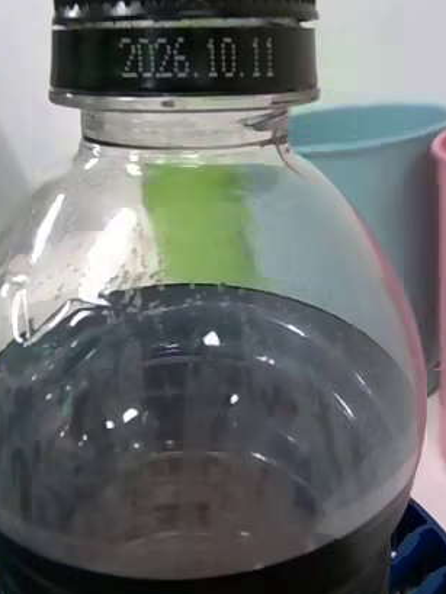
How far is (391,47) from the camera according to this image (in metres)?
0.488

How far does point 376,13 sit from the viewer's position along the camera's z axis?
1.594 feet

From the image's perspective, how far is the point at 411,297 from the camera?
42.8 cm

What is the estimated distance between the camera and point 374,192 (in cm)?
38.6

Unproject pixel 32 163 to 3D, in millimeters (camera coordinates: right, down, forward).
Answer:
(-412, -290, 1207)

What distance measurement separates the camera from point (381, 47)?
494 millimetres

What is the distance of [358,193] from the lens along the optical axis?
38.7 centimetres

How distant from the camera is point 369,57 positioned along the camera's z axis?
0.506 metres

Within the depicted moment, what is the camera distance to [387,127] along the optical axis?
490mm

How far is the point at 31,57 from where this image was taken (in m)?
1.024

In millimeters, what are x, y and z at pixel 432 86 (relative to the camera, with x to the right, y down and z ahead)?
(172, -174, 475)

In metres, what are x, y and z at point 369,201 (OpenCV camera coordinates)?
(0.098, -0.065, 0.389)
